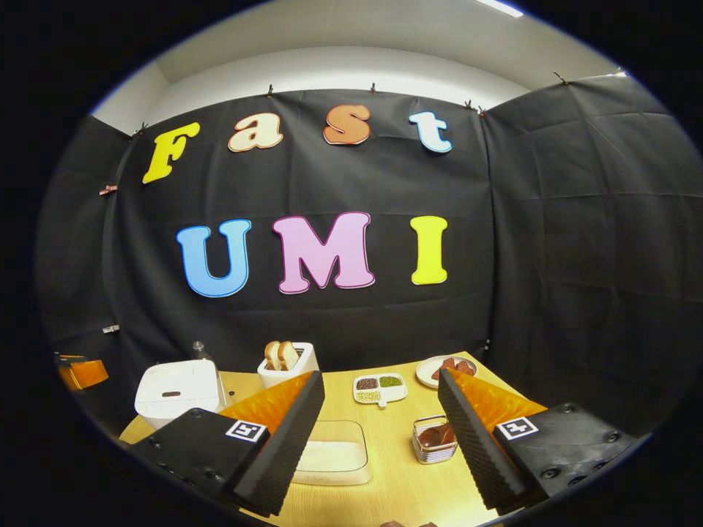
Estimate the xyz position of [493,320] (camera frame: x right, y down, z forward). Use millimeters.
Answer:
(686, 321, 968)

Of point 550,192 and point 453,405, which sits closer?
point 453,405

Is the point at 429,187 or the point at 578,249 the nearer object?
the point at 578,249

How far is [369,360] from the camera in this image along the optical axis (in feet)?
2.868

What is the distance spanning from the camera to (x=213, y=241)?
774mm

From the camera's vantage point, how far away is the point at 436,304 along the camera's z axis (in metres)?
0.926

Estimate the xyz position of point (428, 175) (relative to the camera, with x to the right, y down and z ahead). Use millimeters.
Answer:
(336, -459, 959)

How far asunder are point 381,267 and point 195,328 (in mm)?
821

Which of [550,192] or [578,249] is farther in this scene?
[550,192]

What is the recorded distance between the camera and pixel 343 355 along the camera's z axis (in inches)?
33.86

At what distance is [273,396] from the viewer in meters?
0.103

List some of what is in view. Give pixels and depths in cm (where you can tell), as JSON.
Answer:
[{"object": "chopstick holder", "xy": [436, 439], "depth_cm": 30.0}, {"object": "rice container", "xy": [334, 454]}]

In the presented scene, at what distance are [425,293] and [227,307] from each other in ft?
2.596

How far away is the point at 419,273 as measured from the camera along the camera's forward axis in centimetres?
91.5

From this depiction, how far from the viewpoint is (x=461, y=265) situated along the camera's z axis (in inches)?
37.65

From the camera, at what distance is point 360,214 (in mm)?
877

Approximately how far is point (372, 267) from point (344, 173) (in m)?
0.441

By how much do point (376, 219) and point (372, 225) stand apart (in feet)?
0.100
